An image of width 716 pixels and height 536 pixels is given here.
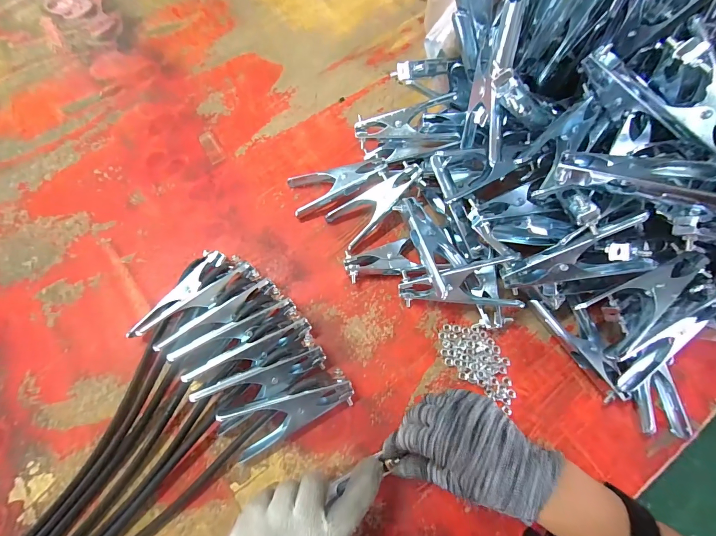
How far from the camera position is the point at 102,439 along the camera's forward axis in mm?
361

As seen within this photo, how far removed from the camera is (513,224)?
0.395 m

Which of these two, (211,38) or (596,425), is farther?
(211,38)

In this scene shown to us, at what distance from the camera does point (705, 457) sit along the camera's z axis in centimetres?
111.5

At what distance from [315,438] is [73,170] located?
50.9 cm

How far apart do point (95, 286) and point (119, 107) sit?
29.6 centimetres

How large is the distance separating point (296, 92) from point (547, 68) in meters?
0.355

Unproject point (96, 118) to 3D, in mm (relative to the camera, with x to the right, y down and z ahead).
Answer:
(-407, -234, 520)

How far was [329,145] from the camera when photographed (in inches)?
19.59

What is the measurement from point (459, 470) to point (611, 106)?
1.356 feet

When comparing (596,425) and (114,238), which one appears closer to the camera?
(596,425)

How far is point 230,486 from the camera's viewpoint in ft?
1.139

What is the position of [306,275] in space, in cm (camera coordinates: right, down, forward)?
(-6.6, 0.9, 42.7)

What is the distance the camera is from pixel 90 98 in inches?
21.18

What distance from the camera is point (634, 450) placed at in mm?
358

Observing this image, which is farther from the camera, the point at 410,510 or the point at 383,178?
the point at 383,178

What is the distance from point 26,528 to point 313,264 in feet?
1.303

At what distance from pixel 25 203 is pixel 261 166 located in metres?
0.338

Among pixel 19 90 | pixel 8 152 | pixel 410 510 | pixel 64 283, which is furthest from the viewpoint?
pixel 19 90

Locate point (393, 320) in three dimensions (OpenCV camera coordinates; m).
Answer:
(0.043, 0.064, 0.405)

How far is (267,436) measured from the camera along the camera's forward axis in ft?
1.192

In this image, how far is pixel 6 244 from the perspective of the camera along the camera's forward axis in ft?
1.484

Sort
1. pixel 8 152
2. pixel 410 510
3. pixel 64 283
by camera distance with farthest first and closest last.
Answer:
pixel 8 152
pixel 64 283
pixel 410 510
